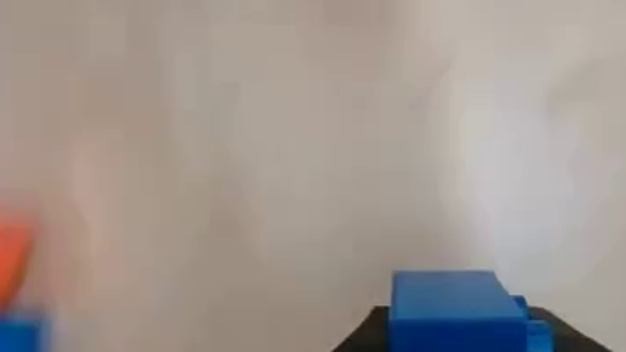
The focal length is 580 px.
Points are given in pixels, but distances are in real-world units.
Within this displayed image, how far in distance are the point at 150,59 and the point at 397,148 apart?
0.097 m

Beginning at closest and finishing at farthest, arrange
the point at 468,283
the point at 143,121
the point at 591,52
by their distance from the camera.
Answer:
1. the point at 468,283
2. the point at 591,52
3. the point at 143,121

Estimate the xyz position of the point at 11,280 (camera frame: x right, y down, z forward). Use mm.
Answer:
(-106, 38, 223)

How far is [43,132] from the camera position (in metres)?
0.234

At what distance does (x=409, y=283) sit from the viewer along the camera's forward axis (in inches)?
4.04

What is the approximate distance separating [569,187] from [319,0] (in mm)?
115

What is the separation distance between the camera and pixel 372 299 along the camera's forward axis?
0.205 meters

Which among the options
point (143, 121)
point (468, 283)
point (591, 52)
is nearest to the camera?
point (468, 283)

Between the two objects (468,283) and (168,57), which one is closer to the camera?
(468,283)

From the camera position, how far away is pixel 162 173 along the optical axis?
224 millimetres

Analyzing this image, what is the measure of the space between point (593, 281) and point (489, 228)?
4.2 cm

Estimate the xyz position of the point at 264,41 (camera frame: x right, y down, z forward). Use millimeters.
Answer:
(-17, -49, 224)

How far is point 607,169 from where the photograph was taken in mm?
196

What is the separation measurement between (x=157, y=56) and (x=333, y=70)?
0.215ft

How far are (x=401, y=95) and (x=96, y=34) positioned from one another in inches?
4.53

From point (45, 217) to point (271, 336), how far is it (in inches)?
3.70

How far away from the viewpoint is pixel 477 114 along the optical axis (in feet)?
0.678

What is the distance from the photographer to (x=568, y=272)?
19.4 centimetres

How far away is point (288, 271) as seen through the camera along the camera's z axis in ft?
0.693

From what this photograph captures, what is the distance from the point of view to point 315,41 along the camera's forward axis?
22.1 cm

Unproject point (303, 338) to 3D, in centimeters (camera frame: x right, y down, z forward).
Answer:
(-0.3, 5.9, 20.7)

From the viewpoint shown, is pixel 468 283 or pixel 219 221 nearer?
pixel 468 283
